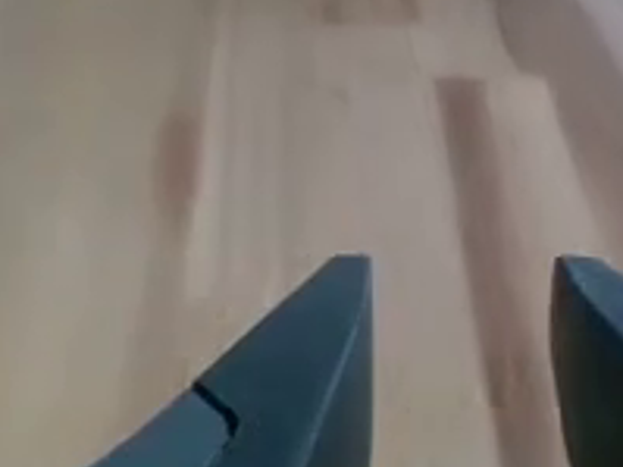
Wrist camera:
> Depth estimate for the spot at (101, 136), please.
37.2 cm
> Tell me the distance from the camera to the spot at (392, 280).
31.8 cm
> What's the distance to the spot at (64, 136) from the camera position?
37.2 cm
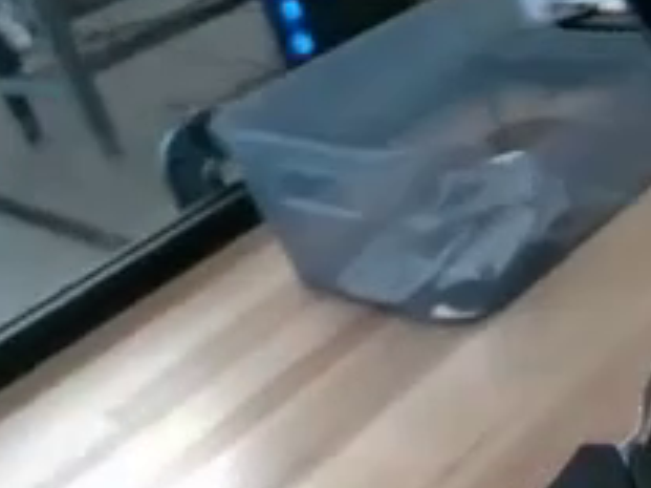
> Depth estimate for the spot at (605, 401), please.
33.4 cm
> Tell me the distance from the camera to the spot at (48, 105).
385.3 cm
> What's the distance to the spot at (404, 199) from the camera position?
41.2 cm
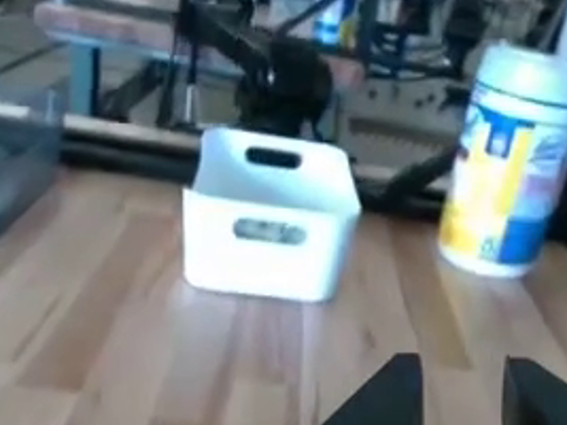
> Depth estimate for the spot at (69, 406), please.
42.0 cm
> Tell me the distance from the camera to the spot at (98, 283).
56.5 cm
> What's the distance to the spot at (88, 109) from the camera position?
170.4 cm
